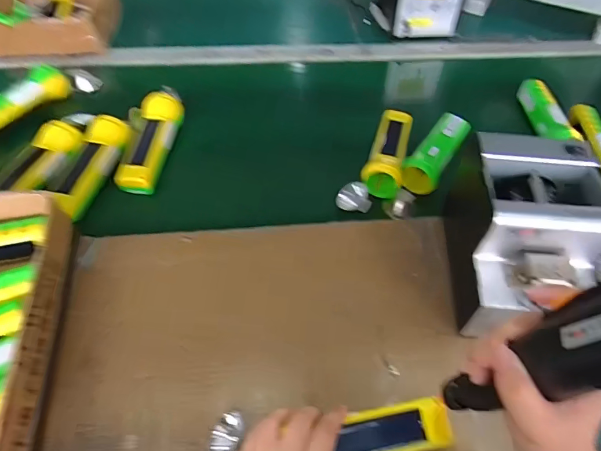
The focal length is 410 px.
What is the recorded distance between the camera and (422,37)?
820 mm

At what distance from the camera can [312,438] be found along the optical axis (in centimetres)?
33.4

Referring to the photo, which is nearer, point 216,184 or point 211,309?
point 211,309

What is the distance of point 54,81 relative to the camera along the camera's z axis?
2.250 ft

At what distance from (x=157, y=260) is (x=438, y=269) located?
1.130ft

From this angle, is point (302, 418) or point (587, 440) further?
point (302, 418)

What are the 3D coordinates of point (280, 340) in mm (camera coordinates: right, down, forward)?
(-25, 149, 530)

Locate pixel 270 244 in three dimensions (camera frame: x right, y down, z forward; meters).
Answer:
(-0.040, 0.027, 0.562)

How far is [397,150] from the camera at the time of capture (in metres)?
0.583

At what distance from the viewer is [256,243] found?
0.562 metres

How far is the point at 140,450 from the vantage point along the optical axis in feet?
1.275

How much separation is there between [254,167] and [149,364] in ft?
0.931

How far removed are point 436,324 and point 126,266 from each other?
1.213ft

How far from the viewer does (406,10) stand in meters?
0.771

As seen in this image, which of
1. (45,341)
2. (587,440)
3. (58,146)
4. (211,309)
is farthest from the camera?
(58,146)

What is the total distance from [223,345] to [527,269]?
364 millimetres

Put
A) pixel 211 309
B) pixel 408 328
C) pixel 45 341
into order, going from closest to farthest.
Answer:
pixel 45 341 → pixel 408 328 → pixel 211 309

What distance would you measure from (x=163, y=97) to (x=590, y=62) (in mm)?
892

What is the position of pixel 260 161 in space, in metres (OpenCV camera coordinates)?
(-0.056, -0.091, 0.580)

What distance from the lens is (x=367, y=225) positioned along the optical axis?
544mm

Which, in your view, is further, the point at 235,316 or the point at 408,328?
the point at 235,316

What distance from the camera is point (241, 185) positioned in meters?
0.586

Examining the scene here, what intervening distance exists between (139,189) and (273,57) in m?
0.371
